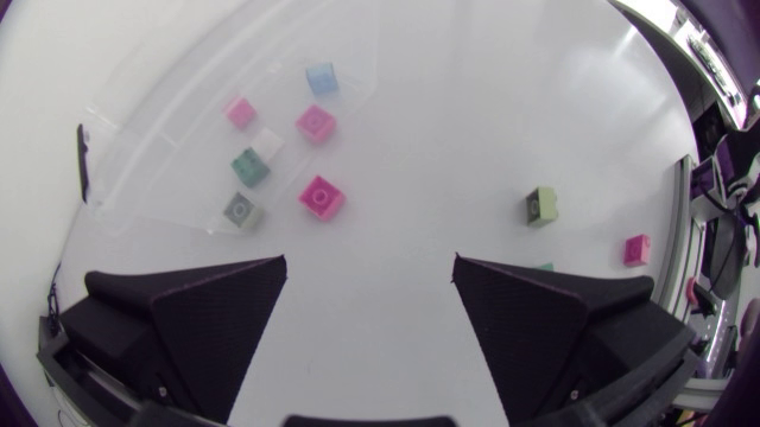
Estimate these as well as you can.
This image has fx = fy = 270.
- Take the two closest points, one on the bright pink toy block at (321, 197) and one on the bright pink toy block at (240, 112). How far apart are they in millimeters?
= 137
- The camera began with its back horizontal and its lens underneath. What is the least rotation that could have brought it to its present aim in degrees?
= 15
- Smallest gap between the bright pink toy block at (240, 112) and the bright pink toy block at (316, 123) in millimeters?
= 81
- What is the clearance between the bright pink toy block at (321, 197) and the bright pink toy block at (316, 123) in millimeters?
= 38
